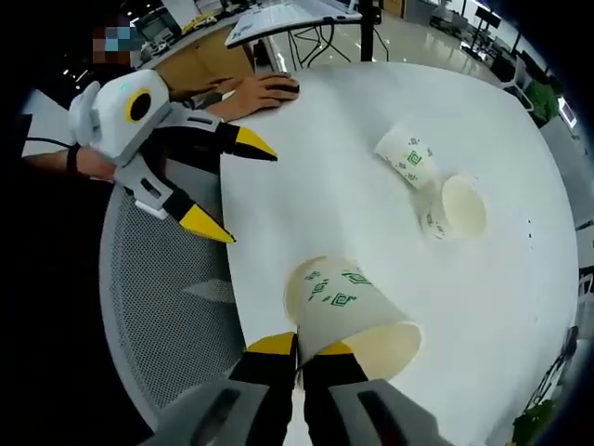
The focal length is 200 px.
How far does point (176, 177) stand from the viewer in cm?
24.4

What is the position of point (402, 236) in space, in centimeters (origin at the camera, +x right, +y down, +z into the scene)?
(14.2, -0.3, 24.0)

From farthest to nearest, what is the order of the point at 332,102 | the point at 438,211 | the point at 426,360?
the point at 332,102 > the point at 426,360 > the point at 438,211

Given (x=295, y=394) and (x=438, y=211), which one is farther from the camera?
(x=295, y=394)

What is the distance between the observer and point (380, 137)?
271 mm

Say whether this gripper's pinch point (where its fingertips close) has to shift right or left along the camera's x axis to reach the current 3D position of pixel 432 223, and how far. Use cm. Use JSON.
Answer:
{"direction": "right", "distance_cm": 15.2}

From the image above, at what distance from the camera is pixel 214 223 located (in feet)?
0.504

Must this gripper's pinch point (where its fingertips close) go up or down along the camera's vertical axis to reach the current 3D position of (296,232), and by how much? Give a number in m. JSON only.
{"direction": "up", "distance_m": 0.063}

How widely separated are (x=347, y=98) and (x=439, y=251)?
0.317 meters

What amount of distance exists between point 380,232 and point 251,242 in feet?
0.595

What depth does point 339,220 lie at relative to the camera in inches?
10.18

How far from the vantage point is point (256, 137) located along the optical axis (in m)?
0.172

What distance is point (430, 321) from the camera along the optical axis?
8.35 inches

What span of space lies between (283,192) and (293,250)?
8.6 centimetres

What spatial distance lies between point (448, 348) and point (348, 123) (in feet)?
1.327

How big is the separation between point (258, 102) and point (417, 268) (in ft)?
1.254

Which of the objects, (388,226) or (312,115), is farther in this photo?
(312,115)

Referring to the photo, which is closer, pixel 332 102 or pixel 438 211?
pixel 438 211

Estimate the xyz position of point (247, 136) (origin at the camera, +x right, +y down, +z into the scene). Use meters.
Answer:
(-0.050, -0.101, 0.168)

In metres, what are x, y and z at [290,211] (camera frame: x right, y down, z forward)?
(-0.012, -0.038, 0.272)

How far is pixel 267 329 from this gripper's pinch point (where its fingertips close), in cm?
14.9

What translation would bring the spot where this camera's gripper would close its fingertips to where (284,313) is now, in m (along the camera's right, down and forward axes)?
(-0.030, 0.045, 0.121)

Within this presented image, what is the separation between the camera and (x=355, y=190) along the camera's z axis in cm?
26.2

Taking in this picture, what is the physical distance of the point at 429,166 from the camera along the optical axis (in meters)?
0.198

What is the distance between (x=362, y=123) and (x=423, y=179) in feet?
0.492

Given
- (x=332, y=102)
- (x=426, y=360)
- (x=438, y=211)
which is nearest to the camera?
(x=438, y=211)

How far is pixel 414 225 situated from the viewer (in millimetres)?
240
